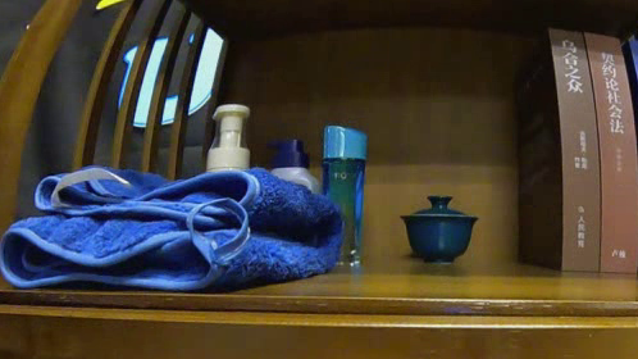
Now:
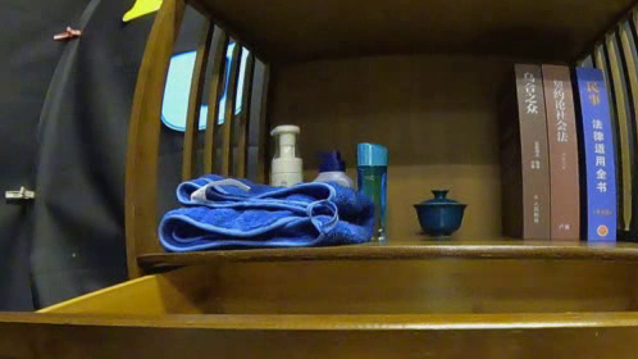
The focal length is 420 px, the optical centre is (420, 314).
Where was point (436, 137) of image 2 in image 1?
[435, 130]
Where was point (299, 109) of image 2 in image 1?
[261, 95]
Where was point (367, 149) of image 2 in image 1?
[338, 135]
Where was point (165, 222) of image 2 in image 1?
[6, 240]
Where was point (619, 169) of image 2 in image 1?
out of view
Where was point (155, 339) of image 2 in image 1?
moved
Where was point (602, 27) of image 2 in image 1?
out of view
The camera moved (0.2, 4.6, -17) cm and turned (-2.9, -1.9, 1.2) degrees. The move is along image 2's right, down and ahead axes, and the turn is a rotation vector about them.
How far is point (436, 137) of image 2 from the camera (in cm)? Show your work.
In image 1: (435, 130)
Lens distortion: too large to triangulate
Depth ≈ 61.5 cm
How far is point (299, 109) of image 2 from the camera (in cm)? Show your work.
In image 1: (261, 95)
Lens distortion: too large to triangulate
Depth ≈ 60.2 cm
